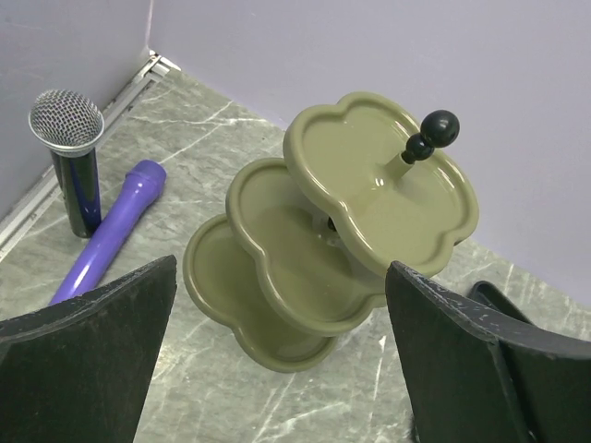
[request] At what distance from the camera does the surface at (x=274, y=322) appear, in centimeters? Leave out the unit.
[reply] 49.4
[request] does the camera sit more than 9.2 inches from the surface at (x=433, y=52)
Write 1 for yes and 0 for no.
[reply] 1
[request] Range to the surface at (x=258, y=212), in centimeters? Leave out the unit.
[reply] 39.3
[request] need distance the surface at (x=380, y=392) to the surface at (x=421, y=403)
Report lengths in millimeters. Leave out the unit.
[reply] 466
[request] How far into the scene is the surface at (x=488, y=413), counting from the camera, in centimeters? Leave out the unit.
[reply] 7.1
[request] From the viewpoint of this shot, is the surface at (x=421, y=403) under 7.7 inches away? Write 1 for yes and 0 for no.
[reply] 1
